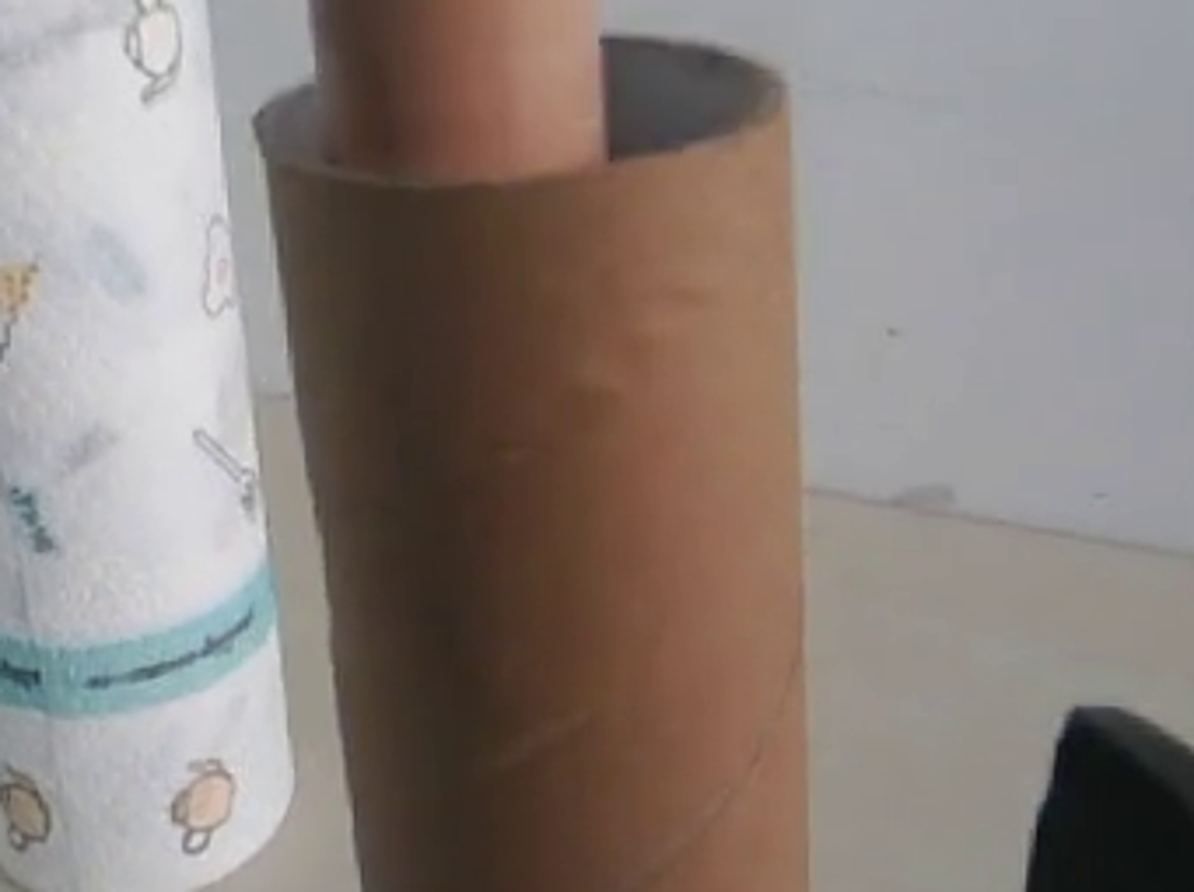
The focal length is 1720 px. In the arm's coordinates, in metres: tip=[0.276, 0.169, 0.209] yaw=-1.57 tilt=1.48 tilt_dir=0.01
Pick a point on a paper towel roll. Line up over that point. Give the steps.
Paper towel roll: pixel (68, 386)
Spot straight below the gripper: below the picture
Error right in the picture: about -0.094 m
Error up in the picture: about 0.257 m
Picture right, in the arm's axes = (cos(yaw), sin(yaw)) = (cos(-1.57), sin(-1.57)) = (0.001, -1.000)
Picture up, in the arm's axes = (-sin(yaw), cos(yaw)) = (1.000, 0.001)
Move = error right * picture right + error up * picture up = -0.094 * (0.001, -1.000) + 0.257 * (1.000, 0.001) = (0.257, 0.094) m
Goal = tip + move = (0.276, 0.169) + (0.257, 0.094) = (0.533, 0.263) m
Distance to move = sqrt(0.257^2 + 0.094^2) = 0.274 m
Lined up to begin with (within 0.02 m)? 0.274 >= 0.02, so no
